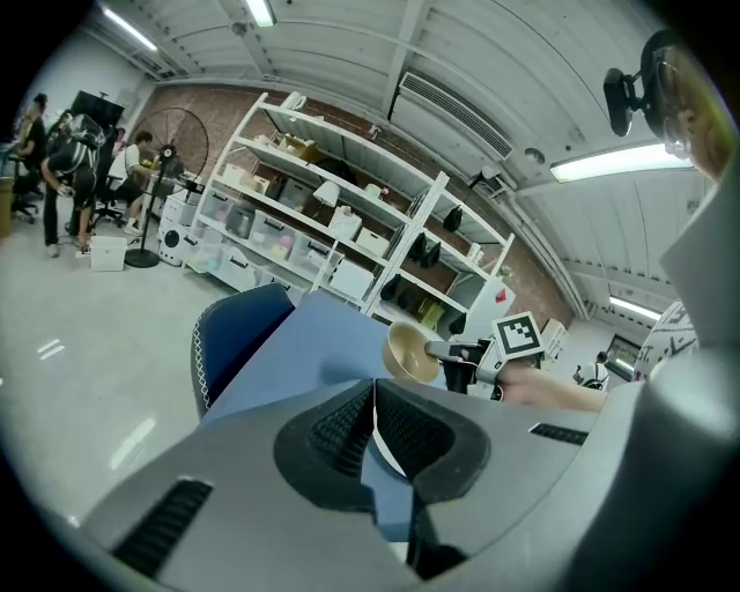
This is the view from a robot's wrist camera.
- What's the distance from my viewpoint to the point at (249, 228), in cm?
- 127.8 cm
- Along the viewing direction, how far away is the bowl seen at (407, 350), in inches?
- 12.4 in
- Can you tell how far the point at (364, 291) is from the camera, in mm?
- 1449 mm
